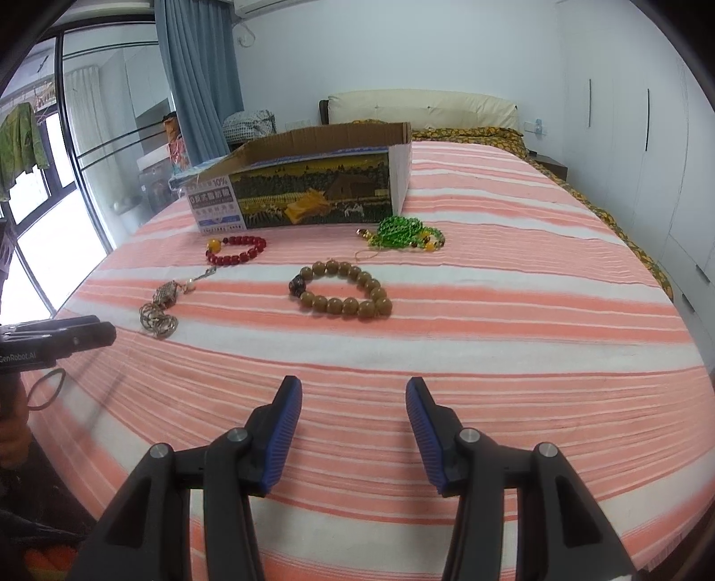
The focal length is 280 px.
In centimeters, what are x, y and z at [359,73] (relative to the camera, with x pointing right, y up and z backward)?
(6.2, 204.7, -172.6)

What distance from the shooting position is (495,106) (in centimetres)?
161.7

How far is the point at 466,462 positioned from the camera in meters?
0.07

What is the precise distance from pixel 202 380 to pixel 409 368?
0.437 ft

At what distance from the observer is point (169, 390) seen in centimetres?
15.4

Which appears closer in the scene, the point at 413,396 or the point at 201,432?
the point at 413,396

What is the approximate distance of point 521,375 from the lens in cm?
13.5

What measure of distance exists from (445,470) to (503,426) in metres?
0.07

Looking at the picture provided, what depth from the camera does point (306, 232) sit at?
29.5cm

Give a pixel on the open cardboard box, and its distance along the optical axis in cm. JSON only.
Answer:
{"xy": [309, 183], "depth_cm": 26.5}

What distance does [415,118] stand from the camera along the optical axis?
1.81 m

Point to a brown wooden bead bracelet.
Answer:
(342,291)

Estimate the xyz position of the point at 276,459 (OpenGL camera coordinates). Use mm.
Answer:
(-24, -47, -74)

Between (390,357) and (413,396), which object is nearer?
(413,396)

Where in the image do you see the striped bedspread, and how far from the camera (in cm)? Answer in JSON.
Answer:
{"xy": [492, 335], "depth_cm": 15.9}

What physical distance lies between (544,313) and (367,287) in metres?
0.14

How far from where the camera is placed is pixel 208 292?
0.765 ft

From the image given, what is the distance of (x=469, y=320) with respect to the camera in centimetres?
17.2

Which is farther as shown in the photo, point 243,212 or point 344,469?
point 243,212

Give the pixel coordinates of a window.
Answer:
[40,188]

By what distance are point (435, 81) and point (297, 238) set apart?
96.37 inches

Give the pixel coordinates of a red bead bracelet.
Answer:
(236, 250)
